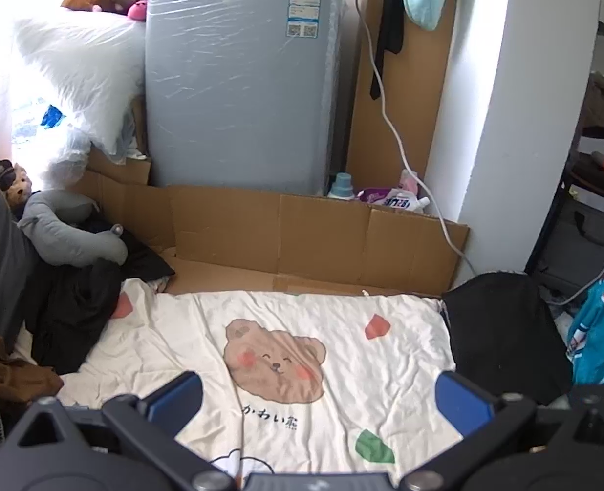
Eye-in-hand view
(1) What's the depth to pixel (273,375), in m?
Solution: 0.632 m.
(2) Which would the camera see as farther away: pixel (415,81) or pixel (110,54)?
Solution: Pixel (415,81).
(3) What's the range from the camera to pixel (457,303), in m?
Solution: 0.722 m.
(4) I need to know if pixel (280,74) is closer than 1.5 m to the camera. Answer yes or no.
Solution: Yes.
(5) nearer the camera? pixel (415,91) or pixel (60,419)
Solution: Pixel (60,419).
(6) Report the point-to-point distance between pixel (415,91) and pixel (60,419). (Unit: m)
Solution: 1.050 m.
